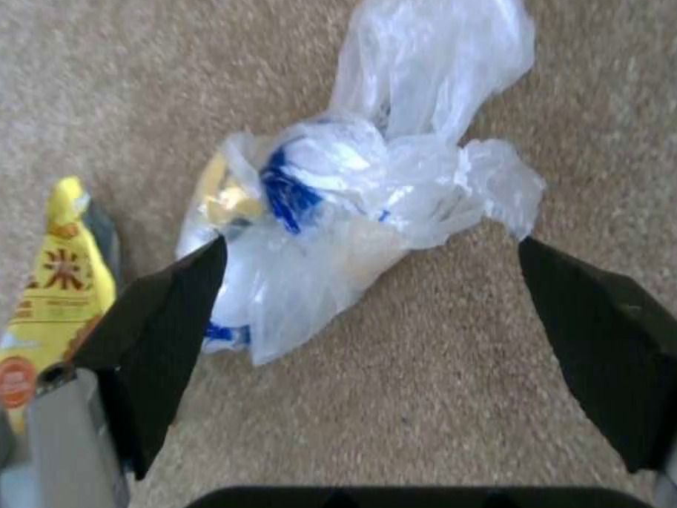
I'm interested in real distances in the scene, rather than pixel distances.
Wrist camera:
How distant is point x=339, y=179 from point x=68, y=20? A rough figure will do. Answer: About 17 cm, straight-line.
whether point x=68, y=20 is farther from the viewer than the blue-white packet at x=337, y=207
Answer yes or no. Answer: Yes
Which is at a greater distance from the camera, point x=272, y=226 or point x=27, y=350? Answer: Point x=27, y=350 is deeper.
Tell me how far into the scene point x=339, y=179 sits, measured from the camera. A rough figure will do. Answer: I'd estimate 14 cm.
